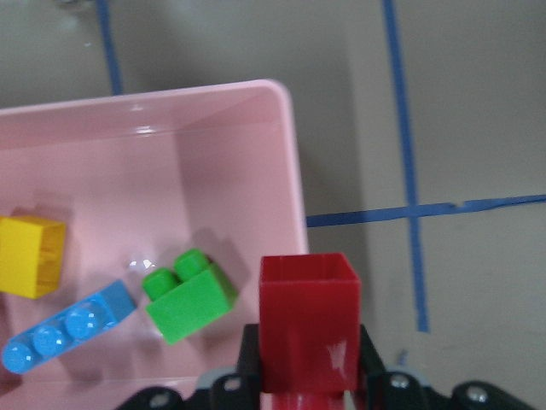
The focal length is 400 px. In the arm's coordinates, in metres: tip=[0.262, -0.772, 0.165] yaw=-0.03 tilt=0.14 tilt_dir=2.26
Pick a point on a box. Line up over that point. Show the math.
Box: pixel (152, 175)
Going straight down, the gripper lands at: (303, 348)
Offset right in the image ≈ -0.127 m
Offset up in the image ≈ 0.083 m
Image right, in the arm's axes = (cos(yaw), sin(yaw)) = (cos(-0.03), sin(-0.03)) = (1.000, -0.030)
Image up, in the arm's axes = (-sin(yaw), cos(yaw)) = (0.030, 1.000)
Move = offset right × image right + offset up × image up = -0.127 × (1.000, -0.030) + 0.083 × (0.030, 1.000) = (-0.125, 0.087) m
Target = tip + move = (0.262, -0.772) + (-0.125, 0.087) = (0.137, -0.685) m
Distance to move = √((-0.125)² + 0.087²) = 0.152 m
Lined up to begin with (within 0.02 m)? 0.152 ≥ 0.02, so no
